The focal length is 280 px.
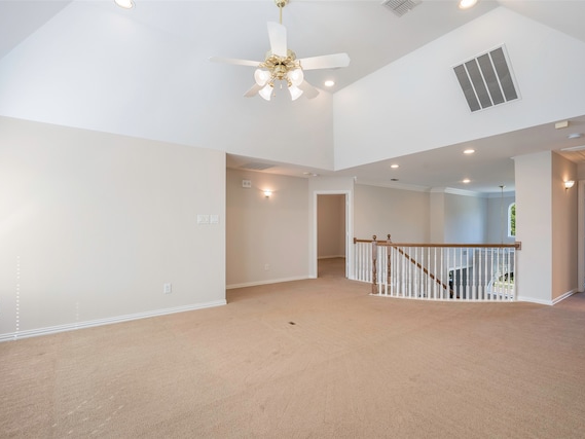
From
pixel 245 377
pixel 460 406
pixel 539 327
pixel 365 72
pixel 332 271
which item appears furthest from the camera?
pixel 332 271

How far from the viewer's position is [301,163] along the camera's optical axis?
18.0 feet

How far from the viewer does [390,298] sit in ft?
16.1

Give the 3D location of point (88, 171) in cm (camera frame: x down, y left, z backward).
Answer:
(-62, 259, -353)

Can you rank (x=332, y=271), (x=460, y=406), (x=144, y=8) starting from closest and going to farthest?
(x=460, y=406), (x=144, y=8), (x=332, y=271)

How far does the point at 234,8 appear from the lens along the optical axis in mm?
2939

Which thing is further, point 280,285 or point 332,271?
point 332,271

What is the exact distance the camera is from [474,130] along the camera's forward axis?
3.92 meters

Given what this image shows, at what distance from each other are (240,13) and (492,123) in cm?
347

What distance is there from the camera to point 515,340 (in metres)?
3.10

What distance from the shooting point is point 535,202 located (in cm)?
463

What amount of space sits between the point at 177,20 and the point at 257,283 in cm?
474

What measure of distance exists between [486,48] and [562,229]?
3.61 meters

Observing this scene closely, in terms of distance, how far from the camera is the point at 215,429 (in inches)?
70.7

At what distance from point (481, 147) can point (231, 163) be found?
4.28 metres

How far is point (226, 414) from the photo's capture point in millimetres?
1927

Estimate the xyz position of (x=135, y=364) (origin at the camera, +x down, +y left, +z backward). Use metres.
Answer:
(1.36, 1.48, -2.61)

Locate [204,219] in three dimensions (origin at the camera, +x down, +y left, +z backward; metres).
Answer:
(0.00, 1.40, -4.39)

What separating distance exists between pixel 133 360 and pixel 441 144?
4.88 meters

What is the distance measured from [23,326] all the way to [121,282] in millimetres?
1041

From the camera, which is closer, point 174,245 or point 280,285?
point 174,245

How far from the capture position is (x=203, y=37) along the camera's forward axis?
3.38 metres

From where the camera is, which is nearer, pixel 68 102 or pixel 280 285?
pixel 68 102
